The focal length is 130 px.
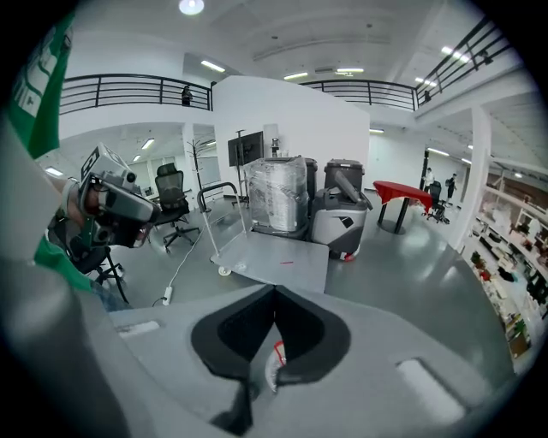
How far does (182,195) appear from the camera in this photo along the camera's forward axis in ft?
5.885

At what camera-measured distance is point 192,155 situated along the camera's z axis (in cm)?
278.2

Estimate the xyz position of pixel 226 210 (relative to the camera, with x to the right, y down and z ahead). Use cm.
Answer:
(-119.2, -29.5, 309.4)

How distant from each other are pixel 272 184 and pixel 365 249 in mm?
1439

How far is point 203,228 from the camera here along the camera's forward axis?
2.211 meters

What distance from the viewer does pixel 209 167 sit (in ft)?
12.804

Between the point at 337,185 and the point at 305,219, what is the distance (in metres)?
0.648

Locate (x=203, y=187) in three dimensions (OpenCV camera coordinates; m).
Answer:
(-2.332, -1.121, 3.865)

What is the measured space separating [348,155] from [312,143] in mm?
769

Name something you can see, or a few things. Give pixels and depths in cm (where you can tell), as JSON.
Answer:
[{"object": "jug", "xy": [275, 362]}, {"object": "cart", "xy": [278, 261], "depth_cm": 115.7}]

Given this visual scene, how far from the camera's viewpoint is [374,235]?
1.741 m

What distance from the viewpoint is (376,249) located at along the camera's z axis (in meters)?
1.455

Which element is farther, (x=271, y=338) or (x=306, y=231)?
(x=306, y=231)

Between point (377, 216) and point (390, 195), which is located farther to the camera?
point (377, 216)

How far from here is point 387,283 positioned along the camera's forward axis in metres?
0.978

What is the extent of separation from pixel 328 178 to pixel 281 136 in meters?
1.578

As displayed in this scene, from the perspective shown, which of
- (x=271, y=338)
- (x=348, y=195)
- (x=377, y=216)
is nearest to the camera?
(x=271, y=338)

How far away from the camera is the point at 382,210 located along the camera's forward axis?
1962mm
